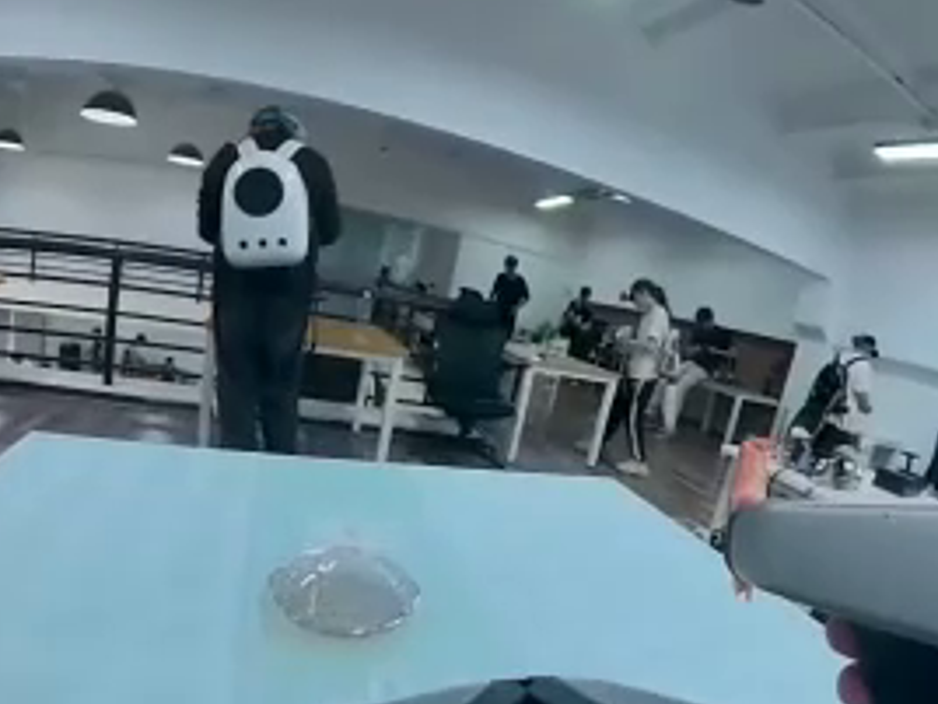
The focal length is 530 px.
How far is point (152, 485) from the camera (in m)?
0.69
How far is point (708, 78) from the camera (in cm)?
365.9
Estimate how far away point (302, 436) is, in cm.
300.0
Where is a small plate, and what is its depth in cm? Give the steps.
Pixel: (344, 590)
Endpoints: (271, 591), (418, 591)
Size in pixels = 418 − 271 = 147 px
Actual size ≈ 16.0 cm
Distance = focal length × actual size ÷ size in pixels = 530 × 16.0 ÷ 147 = 57.7 cm
